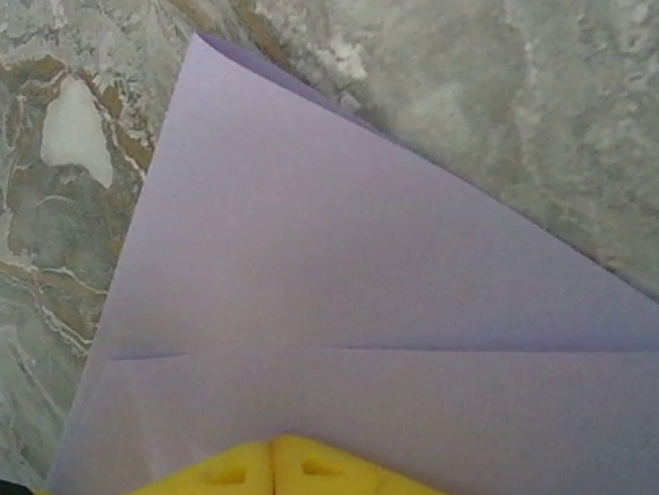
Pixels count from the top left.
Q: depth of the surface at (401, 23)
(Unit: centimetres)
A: 7.5 cm
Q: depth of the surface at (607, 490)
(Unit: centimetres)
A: 7.0 cm
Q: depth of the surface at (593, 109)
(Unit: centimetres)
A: 6.6 cm
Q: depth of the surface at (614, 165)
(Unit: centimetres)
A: 6.6 cm
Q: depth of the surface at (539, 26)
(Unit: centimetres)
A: 6.8 cm
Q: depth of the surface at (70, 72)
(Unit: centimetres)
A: 10.9 cm
